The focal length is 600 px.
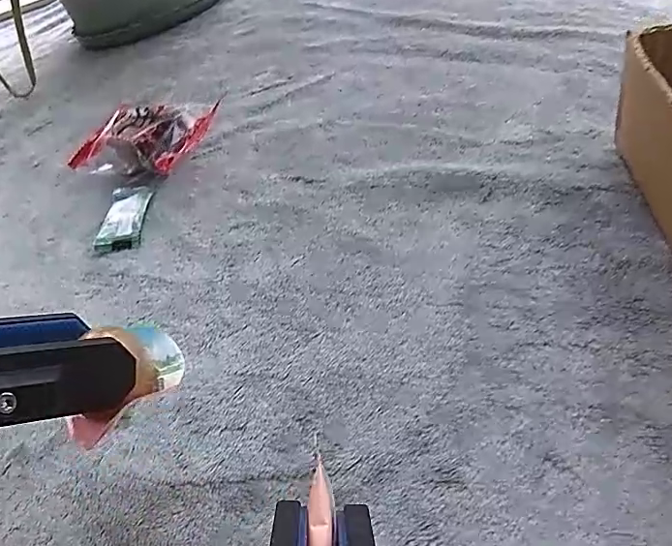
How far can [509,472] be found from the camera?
6.68 inches

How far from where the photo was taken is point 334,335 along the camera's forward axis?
0.713 feet

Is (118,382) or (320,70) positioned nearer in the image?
(118,382)

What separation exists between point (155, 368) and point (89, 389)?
0.03 m

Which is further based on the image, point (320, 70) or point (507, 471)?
point (320, 70)

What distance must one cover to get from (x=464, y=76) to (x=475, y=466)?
0.753 ft

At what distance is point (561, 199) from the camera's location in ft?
0.80

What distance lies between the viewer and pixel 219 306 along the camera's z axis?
237 mm

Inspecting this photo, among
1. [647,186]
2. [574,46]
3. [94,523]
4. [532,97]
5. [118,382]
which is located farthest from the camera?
[574,46]

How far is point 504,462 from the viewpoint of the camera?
0.566 ft

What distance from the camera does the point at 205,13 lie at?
46.9 cm

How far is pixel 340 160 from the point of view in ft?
0.94

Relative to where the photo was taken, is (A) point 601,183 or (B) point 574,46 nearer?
(A) point 601,183

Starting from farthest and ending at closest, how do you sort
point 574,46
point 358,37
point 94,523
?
point 358,37
point 574,46
point 94,523

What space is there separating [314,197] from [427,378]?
10.9 centimetres

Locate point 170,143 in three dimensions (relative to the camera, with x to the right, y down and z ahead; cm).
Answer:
(-8.3, -6.8, 29.4)

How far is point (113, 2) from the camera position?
1.438 feet

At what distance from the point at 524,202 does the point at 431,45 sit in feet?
0.52

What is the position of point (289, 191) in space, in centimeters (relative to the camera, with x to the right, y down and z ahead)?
(-2.2, -3.9, 27.8)

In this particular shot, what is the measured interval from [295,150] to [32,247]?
0.15 meters

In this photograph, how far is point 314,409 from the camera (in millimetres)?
197

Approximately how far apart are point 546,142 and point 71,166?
0.25 metres

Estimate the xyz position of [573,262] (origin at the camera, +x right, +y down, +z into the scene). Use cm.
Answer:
(9.2, -0.6, 22.0)
